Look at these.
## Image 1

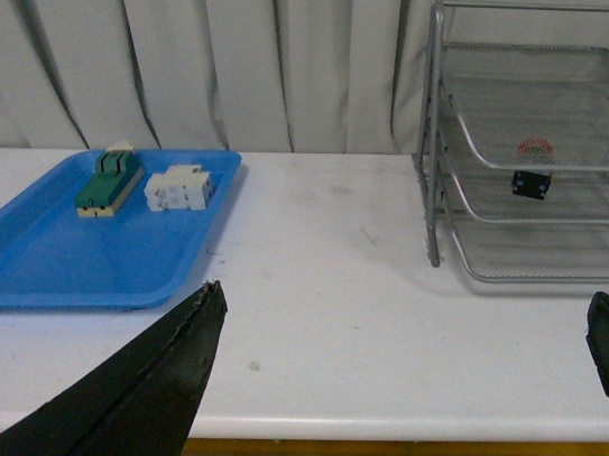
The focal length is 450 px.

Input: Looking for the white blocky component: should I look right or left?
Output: left
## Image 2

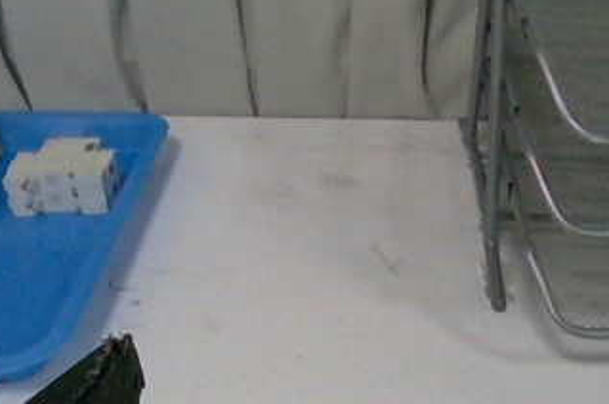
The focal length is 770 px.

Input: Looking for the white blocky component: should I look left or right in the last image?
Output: left
